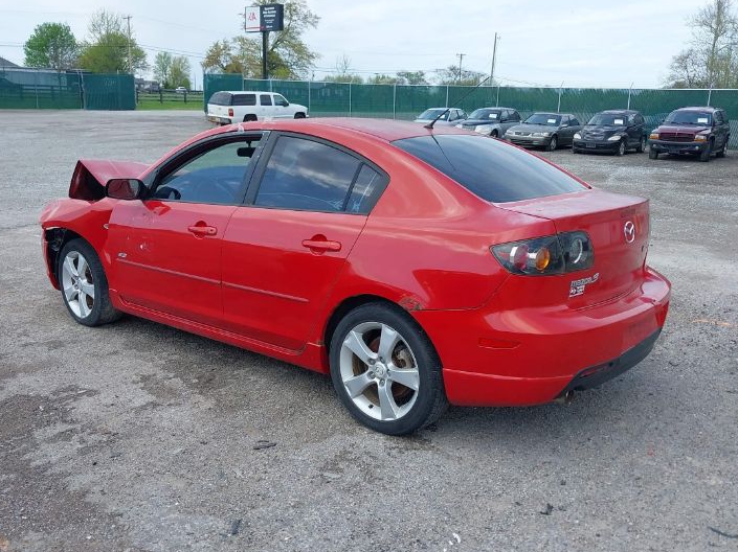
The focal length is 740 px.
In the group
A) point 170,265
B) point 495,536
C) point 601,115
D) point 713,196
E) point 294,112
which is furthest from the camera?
point 294,112

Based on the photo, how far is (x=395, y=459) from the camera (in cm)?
358

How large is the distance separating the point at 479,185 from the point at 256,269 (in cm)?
133

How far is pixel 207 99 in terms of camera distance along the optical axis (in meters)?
41.7

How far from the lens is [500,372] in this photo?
11.2 ft

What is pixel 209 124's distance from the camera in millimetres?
35964

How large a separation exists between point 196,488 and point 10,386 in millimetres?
1763

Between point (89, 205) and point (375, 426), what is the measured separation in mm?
2863

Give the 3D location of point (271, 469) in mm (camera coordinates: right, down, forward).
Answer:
(-456, 909, 3461)

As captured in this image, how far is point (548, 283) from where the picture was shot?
134 inches

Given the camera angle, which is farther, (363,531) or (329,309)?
(329,309)

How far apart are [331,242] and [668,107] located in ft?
101

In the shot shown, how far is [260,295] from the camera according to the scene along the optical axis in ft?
13.8

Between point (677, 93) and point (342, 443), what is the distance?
101ft

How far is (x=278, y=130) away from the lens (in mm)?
4382

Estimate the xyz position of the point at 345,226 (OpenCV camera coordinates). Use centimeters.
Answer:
(-12, -26, 385)

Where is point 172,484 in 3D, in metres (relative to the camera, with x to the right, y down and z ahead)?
(-0.89, 0.94, 3.32)

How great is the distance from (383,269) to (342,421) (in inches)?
36.3

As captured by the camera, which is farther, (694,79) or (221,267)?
(694,79)

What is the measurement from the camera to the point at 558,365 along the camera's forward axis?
3.39 metres

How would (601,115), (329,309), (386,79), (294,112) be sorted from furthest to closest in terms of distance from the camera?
(386,79)
(294,112)
(601,115)
(329,309)

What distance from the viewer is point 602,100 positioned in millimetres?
32923

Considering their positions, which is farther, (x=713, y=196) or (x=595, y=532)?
(x=713, y=196)
